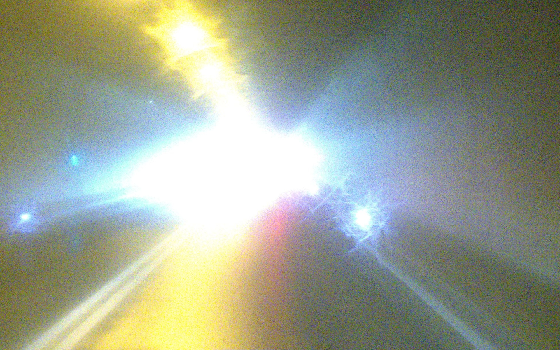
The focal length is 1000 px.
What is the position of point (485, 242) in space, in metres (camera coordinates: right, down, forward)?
(3.15, 1.07, 15.15)

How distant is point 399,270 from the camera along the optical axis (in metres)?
13.3

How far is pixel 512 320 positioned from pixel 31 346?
400 centimetres

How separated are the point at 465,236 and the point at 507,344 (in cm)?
842

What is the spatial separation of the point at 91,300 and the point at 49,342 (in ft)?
6.11

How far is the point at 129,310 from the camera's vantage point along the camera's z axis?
1035 cm

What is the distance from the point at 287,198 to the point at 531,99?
77.9 ft

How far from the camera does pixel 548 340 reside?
7598 mm

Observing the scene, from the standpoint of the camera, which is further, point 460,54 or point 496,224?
point 460,54

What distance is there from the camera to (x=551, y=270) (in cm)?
1181

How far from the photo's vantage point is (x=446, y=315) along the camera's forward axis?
32.7 ft

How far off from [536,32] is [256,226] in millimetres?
25423

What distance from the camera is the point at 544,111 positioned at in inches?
502

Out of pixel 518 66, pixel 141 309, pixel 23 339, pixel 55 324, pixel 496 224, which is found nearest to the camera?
pixel 23 339

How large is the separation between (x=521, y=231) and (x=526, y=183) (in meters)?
0.65

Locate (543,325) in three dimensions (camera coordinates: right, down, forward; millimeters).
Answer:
(2230, 1291, 8405)

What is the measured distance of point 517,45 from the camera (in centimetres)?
1377

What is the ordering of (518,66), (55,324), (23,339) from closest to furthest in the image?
(23,339) → (55,324) → (518,66)

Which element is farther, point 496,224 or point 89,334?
point 496,224

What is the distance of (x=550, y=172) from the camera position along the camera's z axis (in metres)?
12.4

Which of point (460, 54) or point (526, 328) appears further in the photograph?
point (460, 54)

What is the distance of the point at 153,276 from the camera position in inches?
512

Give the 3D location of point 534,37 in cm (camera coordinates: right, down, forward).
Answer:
(333, -173, 1301)
